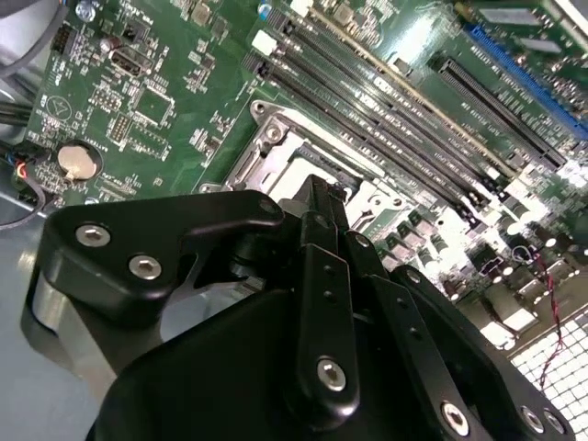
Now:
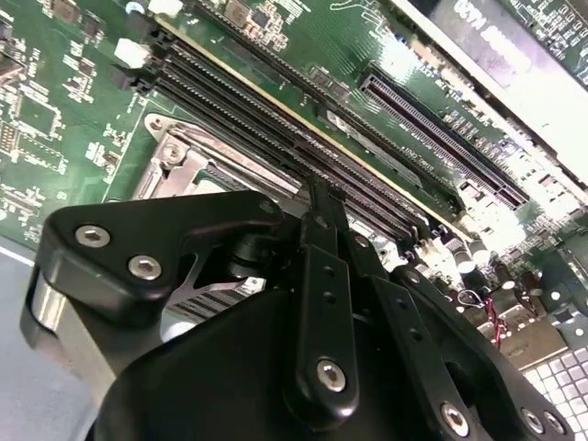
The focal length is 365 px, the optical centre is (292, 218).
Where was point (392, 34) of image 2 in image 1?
[461, 30]
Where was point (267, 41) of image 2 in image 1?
[362, 37]
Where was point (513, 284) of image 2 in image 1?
[554, 241]
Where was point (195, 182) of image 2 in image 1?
[289, 160]
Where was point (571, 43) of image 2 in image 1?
out of view
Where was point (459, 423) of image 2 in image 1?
on the gripper
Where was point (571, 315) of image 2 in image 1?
out of view
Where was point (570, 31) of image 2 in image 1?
out of view
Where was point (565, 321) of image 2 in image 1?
out of view
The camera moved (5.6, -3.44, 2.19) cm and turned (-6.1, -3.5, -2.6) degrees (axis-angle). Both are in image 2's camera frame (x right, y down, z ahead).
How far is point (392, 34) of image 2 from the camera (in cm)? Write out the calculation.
In image 1: (461, 30)
Lens distortion: small
Corrected for the turn = (461, 30) rotated by (6.1, 3.5, 2.6) degrees = (511, -20)
Parallax in x = 511 - 392 = 119 px
Pixels from centre = 511 - 292 = 219 px
Depth = (focal length · move right - pixels from centre · move ahead) / parallax = (365 · 5.6 - 219 · 2.19) / 119 = (2044 - 479.61) / 119 = 1564.39 / 119 = 13.1 cm
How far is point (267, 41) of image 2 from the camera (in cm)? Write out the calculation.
In image 1: (362, 37)
Lens distortion: small
Corrected for the turn = (362, 37) rotated by (6.1, 3.5, 2.6) degrees = (400, -13)
Parallax in x = 400 - 267 = 133 px
Pixels from centre = 400 - 292 = 108 px
Depth = (focal length · move right - pixels from centre · move ahead) / parallax = (365 · 5.6 - 108 · 2.19) / 133 = (2044 - 236.52) / 133 = 1807.48 / 133 = 13.6 cm
